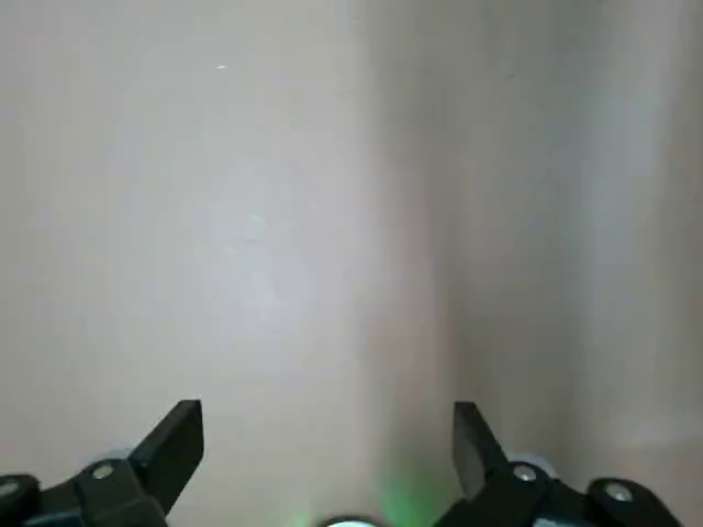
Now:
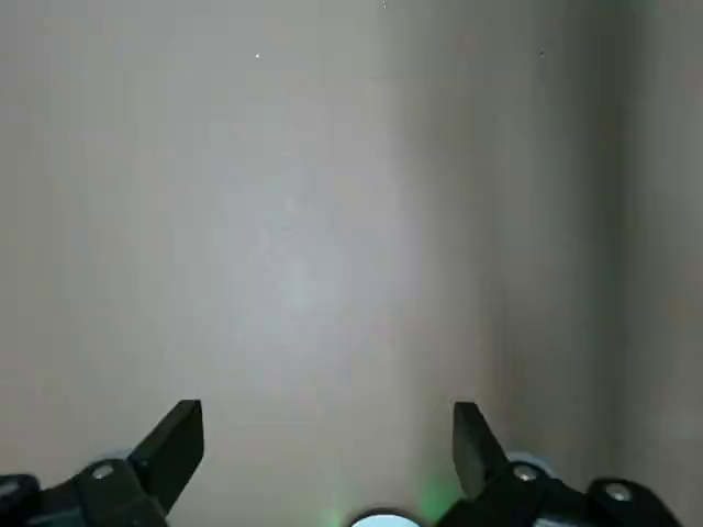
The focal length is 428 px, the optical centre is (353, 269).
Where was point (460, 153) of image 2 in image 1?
[427, 169]
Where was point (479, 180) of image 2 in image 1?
[445, 197]
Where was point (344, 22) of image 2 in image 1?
[310, 32]
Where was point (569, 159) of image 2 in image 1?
[533, 179]
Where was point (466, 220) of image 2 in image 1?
[431, 235]
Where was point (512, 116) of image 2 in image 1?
[478, 135]
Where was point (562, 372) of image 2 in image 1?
[521, 383]
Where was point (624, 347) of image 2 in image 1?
[579, 359]
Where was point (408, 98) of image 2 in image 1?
[375, 112]
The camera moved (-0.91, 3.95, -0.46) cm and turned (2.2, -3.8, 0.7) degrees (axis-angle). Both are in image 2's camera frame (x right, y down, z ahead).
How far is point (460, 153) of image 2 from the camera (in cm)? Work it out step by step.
Match in image 1: (427, 169)
Lens distortion: small
Without the rotation = (427, 169) rotated by (-2.2, 3.8, -0.7) degrees = (455, 184)
Parallax in y = 184 - 153 = 31 px
Pixels from centre = 184 - 269 = -85 px
Depth = (focal length * move down - pixels from centre * move ahead) / parallax = (428 * 3.95 - (-85) * (-0.46)) / 31 = (1690.6 - 39.1) / 31 = 1651.5 / 31 = 53.3 cm
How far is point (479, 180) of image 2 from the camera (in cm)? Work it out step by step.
Match in image 1: (445, 197)
Lens distortion: small
Without the rotation = (445, 197) rotated by (-2.2, 3.8, -0.7) degrees = (474, 211)
Parallax in y = 211 - 180 = 31 px
Pixels from centre = 211 - 269 = -58 px
Depth = (focal length * move down - pixels from centre * move ahead) / parallax = (428 * 3.95 - (-58) * (-0.46)) / 31 = (1690.6 - 26.68) / 31 = 1663.92 / 31 = 53.7 cm
